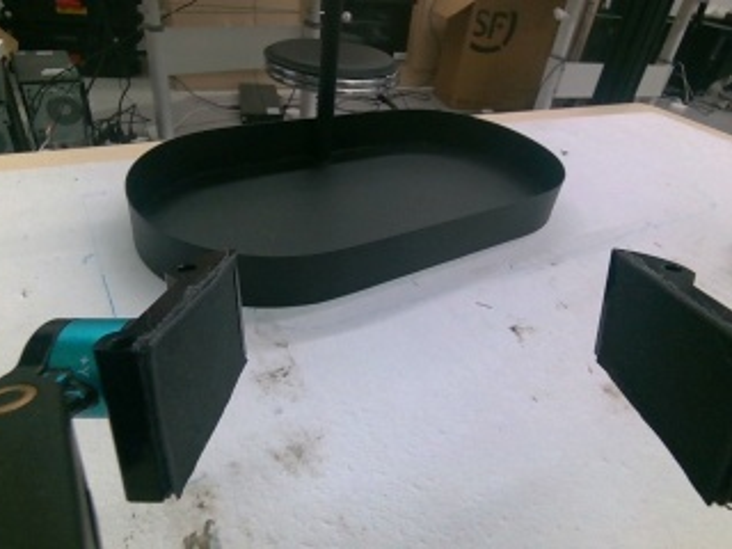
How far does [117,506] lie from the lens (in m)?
0.159

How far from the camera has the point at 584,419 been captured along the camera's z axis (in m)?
0.207

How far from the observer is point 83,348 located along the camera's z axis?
0.076m

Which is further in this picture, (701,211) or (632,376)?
(701,211)

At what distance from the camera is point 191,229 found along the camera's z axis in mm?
285

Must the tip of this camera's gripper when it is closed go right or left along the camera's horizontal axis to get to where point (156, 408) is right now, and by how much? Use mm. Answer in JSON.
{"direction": "left", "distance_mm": 41}

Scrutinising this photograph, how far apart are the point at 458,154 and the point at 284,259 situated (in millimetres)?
242

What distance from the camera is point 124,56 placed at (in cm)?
242.3

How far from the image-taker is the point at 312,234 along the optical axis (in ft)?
0.974

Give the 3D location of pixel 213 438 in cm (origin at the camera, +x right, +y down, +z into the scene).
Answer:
(-5.5, 6.0, 18.2)

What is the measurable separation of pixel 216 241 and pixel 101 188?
0.321ft

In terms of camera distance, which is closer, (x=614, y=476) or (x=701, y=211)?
(x=614, y=476)

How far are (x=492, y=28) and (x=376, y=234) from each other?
99.38 inches

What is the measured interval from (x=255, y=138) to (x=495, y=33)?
98.19 inches

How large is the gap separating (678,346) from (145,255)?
241 millimetres

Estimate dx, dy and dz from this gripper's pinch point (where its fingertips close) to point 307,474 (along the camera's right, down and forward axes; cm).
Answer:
(-3.3, 6.3, 6.1)

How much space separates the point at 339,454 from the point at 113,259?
0.162 meters

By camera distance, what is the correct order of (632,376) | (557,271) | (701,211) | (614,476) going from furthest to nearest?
(701,211) → (557,271) → (614,476) → (632,376)

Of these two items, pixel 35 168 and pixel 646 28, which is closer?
pixel 35 168

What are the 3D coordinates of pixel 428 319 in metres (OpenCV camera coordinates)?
(0.032, 0.022, 0.249)

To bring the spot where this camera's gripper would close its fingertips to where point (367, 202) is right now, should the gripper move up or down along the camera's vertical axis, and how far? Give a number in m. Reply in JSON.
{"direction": "up", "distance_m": 0.056}

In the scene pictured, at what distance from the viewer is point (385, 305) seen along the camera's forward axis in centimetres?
25.4

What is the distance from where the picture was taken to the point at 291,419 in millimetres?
192

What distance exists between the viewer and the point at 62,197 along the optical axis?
30.3 cm

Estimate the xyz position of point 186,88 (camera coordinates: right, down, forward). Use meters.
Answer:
(-0.851, -0.885, 2.370)

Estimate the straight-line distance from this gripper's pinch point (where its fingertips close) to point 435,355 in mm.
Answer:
120

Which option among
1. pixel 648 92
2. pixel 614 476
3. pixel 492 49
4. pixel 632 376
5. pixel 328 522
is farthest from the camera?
pixel 492 49
